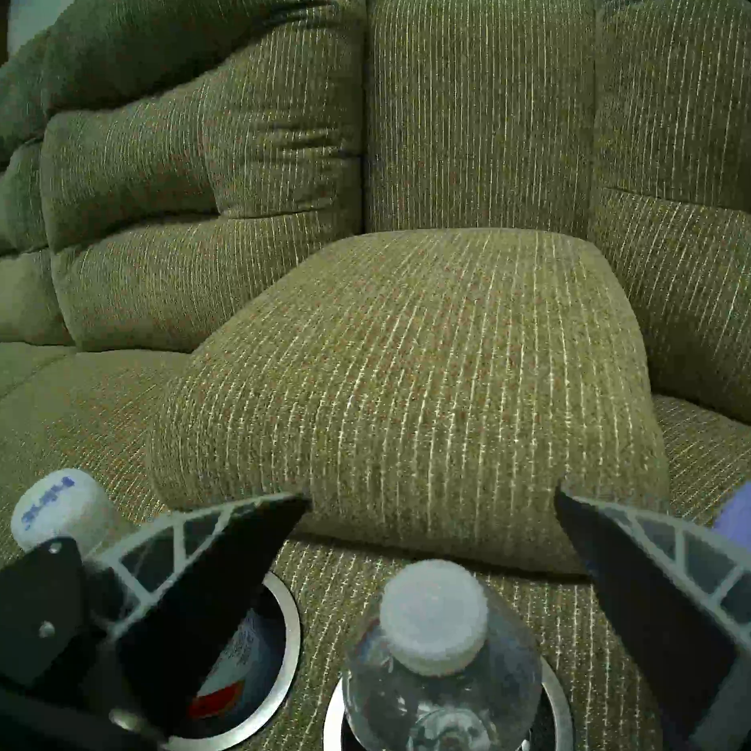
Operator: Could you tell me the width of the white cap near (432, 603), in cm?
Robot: roughly 2.6 cm
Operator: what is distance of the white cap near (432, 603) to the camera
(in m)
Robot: roughly 0.091 m
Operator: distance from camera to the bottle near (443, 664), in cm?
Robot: roughly 8.3 cm
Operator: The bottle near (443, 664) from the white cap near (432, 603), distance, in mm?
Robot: roughly 14 mm
